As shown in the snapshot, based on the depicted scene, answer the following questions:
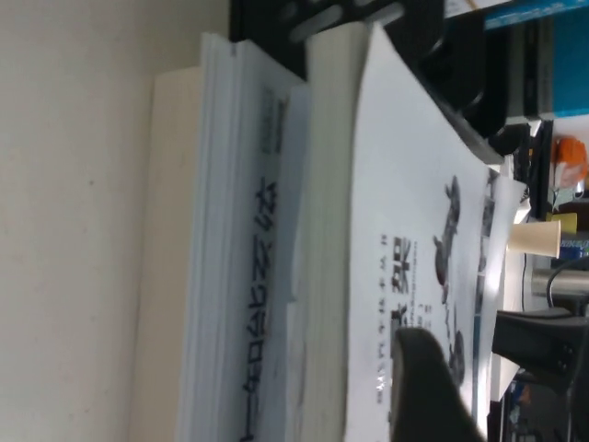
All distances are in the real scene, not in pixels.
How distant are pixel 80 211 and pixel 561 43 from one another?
0.948 ft

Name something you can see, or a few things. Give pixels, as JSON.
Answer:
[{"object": "cover", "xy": [405, 203]}, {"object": "paper cup", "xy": [534, 239]}]

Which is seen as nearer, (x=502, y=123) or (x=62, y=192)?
(x=62, y=192)

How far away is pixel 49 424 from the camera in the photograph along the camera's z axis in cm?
17.9

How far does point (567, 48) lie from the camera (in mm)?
329

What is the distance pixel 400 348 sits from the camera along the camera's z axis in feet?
0.336

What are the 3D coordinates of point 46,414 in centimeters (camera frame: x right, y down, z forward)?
(-7.8, 5.9, 17.8)

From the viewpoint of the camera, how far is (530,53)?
0.340m

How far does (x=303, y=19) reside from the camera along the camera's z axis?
233 millimetres

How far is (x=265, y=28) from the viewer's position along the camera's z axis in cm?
23.5

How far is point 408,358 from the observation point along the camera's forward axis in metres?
0.096

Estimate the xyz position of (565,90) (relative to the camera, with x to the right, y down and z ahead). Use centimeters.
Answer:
(16.3, -8.2, 33.4)

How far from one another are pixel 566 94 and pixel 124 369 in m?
0.290

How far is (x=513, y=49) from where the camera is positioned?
344 mm

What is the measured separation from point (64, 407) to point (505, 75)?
0.306m

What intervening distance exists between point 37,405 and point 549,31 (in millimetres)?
329

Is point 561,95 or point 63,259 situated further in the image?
point 561,95
